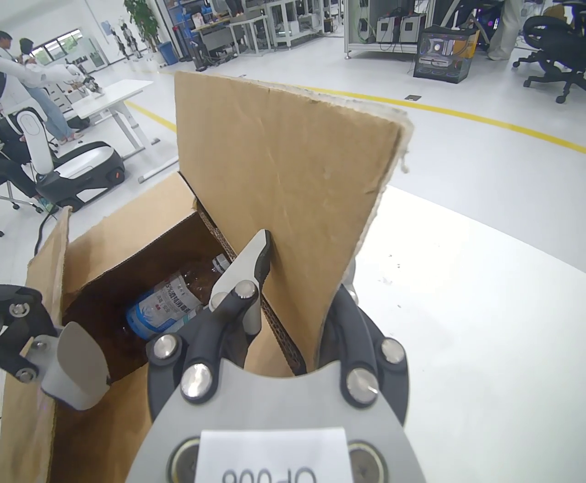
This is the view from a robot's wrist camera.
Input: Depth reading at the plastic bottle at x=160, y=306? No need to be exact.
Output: 12 inches.
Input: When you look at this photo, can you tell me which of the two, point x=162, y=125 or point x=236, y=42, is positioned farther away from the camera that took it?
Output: Point x=236, y=42.
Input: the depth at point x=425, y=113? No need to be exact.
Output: 65 inches.
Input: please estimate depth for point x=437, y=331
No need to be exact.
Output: 11 inches.
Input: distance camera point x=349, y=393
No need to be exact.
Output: 2 inches.
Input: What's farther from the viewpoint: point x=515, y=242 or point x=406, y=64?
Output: Point x=406, y=64.
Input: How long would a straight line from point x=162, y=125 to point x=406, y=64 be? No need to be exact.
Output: 118 inches.
